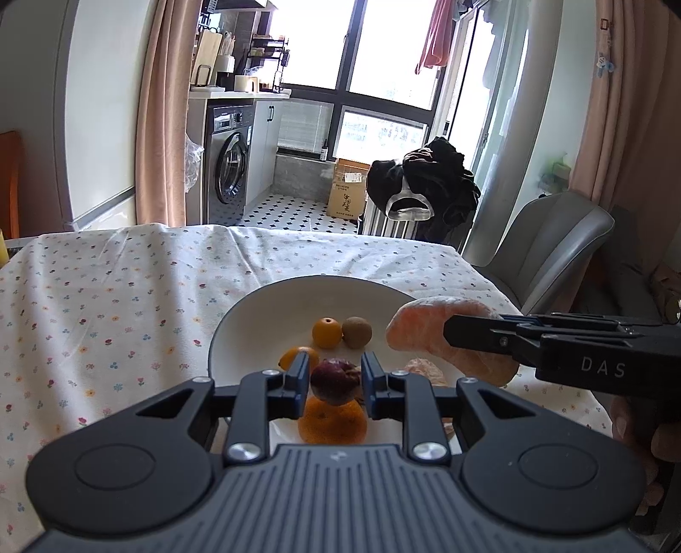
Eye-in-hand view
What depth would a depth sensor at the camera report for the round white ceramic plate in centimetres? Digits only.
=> 25.1
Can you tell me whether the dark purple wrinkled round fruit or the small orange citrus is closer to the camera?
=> dark purple wrinkled round fruit
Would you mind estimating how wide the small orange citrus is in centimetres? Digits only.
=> 2.6
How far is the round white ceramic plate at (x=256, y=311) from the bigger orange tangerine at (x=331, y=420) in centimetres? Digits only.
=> 11.6
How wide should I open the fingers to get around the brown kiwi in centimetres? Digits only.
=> 2.6
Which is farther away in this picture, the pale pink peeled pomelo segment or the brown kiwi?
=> brown kiwi
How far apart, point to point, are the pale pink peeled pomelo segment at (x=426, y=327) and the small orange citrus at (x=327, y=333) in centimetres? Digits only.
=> 10.1
